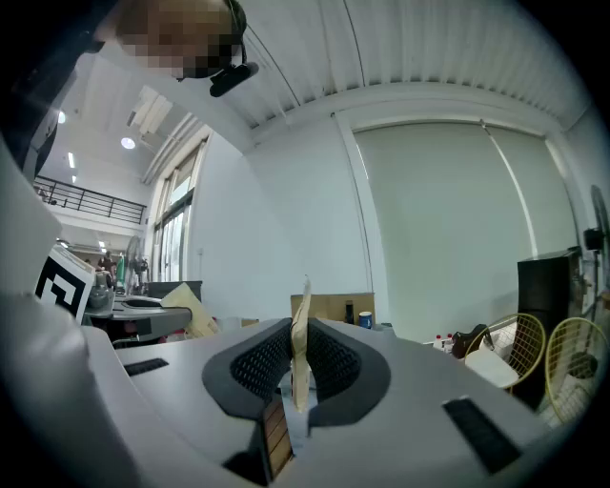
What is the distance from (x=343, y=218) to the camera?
1.064 meters

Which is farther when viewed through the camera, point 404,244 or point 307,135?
point 307,135

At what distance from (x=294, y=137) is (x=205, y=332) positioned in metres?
1.827

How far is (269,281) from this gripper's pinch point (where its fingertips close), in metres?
1.201

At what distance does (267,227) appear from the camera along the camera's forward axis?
52.26 inches

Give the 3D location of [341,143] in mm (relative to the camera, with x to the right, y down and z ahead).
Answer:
(350, -965, 1166)

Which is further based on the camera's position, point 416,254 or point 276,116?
point 276,116

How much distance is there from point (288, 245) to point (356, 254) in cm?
56.1

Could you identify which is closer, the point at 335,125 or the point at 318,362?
the point at 318,362

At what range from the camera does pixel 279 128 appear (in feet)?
4.756

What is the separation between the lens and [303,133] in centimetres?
135.9

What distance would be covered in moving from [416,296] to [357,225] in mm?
694

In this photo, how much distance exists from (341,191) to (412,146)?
0.893 metres

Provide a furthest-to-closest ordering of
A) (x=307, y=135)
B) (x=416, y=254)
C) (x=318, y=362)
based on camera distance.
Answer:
1. (x=307, y=135)
2. (x=416, y=254)
3. (x=318, y=362)

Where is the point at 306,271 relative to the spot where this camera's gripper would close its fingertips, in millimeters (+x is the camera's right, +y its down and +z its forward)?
(22, 145, 1014)

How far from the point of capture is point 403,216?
0.993 m

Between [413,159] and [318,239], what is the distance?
45.17 inches

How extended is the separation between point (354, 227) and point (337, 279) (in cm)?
40.2

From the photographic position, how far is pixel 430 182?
3.034 ft

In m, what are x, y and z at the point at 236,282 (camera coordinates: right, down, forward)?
(-0.700, 0.380, 1.391)

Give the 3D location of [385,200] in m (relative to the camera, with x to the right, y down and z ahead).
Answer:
(0.668, -0.374, 1.068)

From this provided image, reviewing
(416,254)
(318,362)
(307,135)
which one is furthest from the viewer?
(307,135)

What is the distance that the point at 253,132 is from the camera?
1590 mm

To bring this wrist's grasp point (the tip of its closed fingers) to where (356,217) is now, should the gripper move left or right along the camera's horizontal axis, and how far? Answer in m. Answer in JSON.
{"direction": "right", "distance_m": 0.397}

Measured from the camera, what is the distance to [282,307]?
115.5 cm

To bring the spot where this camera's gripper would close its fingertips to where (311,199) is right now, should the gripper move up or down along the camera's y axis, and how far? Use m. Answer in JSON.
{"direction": "up", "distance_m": 0.448}

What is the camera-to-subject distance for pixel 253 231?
1.393m
